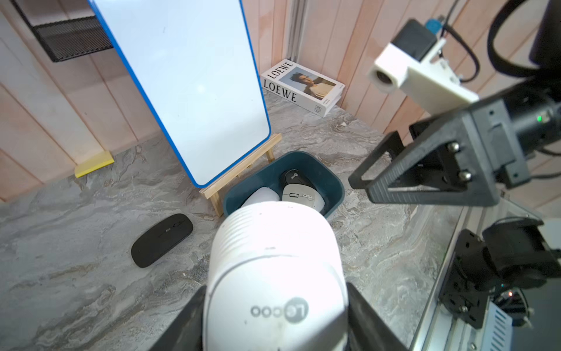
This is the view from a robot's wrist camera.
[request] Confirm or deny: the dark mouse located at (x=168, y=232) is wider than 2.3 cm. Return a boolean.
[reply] True
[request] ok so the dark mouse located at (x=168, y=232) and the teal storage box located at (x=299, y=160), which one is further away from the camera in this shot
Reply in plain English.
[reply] Comparing the teal storage box located at (x=299, y=160) and the dark mouse located at (x=168, y=232), the more distant object is the teal storage box.
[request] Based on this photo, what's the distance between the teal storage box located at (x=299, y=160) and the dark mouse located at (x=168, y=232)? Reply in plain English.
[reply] The teal storage box located at (x=299, y=160) and the dark mouse located at (x=168, y=232) are 31 cm apart.
